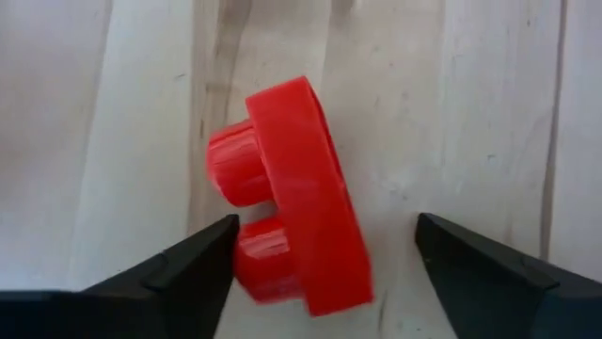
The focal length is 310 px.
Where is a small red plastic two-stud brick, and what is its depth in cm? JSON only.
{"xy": [273, 161], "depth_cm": 7.7}
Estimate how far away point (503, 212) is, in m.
0.106
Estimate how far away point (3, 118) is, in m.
0.119
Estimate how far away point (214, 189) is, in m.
0.112
